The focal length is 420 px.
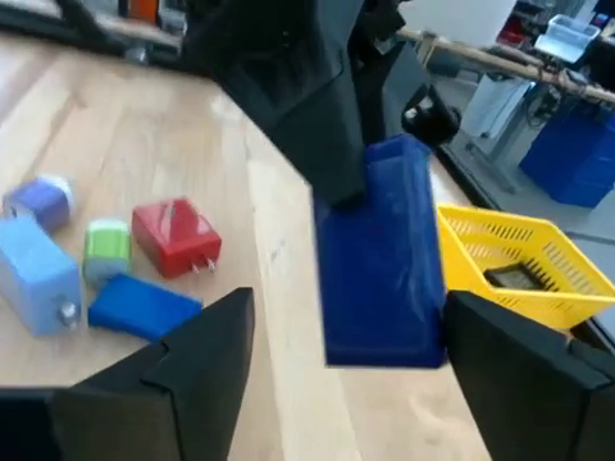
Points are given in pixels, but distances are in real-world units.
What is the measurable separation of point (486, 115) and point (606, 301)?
3.403 m

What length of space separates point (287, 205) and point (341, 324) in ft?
1.026

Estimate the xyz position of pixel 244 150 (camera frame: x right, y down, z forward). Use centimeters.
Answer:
(-7.4, -9.3, 48.1)

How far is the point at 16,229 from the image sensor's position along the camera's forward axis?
0.240m

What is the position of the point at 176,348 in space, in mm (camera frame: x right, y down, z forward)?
(-22, 20, 70)

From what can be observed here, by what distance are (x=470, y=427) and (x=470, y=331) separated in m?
0.236

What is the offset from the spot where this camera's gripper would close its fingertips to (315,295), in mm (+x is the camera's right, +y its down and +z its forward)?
(-3, 33, 226)

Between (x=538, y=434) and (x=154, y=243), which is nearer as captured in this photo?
(x=538, y=434)

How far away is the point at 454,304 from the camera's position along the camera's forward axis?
9.7 cm

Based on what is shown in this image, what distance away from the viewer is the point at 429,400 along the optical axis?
0.948 feet

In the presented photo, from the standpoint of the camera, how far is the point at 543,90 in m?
2.738

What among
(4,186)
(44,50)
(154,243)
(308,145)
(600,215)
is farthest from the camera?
(600,215)

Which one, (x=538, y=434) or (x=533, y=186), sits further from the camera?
(x=533, y=186)

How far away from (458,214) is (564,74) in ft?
8.577

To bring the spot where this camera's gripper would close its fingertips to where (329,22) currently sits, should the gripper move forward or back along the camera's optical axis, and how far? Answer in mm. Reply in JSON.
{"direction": "forward", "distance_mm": 20}

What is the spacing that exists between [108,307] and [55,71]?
15.15 inches

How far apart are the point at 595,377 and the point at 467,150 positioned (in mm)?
3476

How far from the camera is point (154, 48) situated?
1.886 feet

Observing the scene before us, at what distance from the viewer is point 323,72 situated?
0.414ft

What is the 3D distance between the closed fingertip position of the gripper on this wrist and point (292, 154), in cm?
5.0

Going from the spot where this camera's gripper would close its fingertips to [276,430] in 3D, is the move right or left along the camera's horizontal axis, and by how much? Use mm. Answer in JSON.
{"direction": "left", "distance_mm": 28}

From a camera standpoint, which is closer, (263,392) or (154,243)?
(263,392)

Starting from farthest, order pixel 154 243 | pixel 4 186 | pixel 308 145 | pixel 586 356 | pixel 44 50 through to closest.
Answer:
pixel 44 50
pixel 4 186
pixel 154 243
pixel 308 145
pixel 586 356

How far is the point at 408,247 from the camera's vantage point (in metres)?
0.109

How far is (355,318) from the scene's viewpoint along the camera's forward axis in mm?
112

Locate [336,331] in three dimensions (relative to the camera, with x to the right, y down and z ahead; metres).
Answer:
(0.008, 0.028, 0.115)

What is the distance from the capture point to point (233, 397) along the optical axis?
0.087 metres
